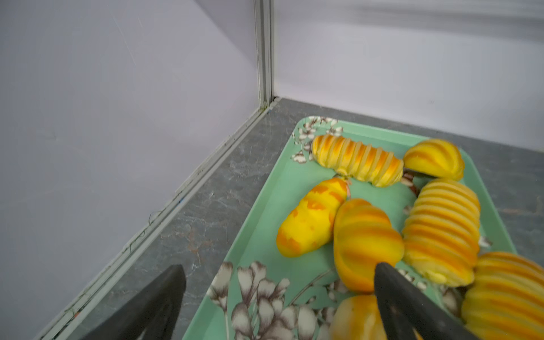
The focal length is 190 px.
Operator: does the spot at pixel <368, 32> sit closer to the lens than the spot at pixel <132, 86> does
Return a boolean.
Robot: False
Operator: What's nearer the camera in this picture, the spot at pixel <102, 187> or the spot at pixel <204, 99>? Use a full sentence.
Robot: Looking at the spot at pixel <102, 187> and the spot at pixel <204, 99>, the camera sits closer to the spot at pixel <102, 187>.
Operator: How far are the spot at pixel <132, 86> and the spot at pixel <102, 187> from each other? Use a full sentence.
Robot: The distance of the spot at pixel <132, 86> from the spot at pixel <102, 187> is about 12.9 centimeters.
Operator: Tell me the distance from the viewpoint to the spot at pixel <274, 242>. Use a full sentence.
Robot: Along the camera's viewing axis, the spot at pixel <274, 242> is 24.4 centimeters out.
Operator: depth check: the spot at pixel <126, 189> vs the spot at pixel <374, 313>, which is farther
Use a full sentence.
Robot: Of the spot at pixel <126, 189> and the spot at pixel <374, 313>, the one farther from the camera is the spot at pixel <126, 189>.
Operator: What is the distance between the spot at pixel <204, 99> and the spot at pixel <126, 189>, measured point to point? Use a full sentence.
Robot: The straight-line distance between the spot at pixel <204, 99> and the spot at pixel <126, 189> is 19.4 centimeters.
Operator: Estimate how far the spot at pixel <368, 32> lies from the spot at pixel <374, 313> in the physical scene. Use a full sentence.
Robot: A string stretched from the spot at pixel <374, 313> to the spot at pixel <368, 32> would measure 47.5 centimeters.
